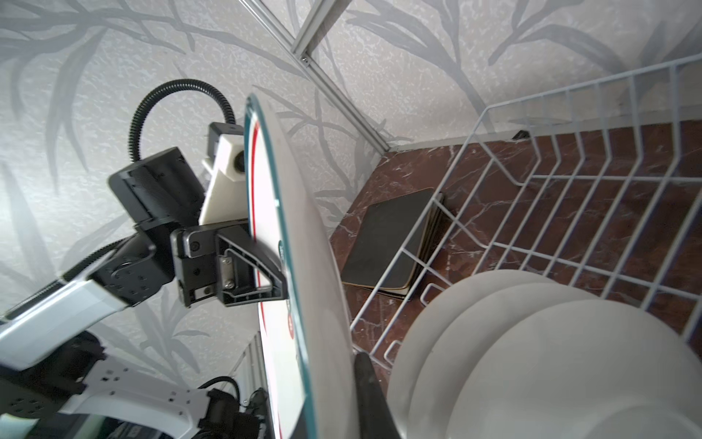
I need the approach-axis distance from the fingertips to the smaller plate at pixel (488, 319). (in cm)

5.5 centimeters

Could you estimate how far the round plate at pixel (591, 359) is from the camera (cm)?

13.5 centimeters

How far should the end effector advance along its axis to be level with the dish rack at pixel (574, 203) (cm)?

23.3 centimeters

Is the dish rack to your left, gripper-wise?

No

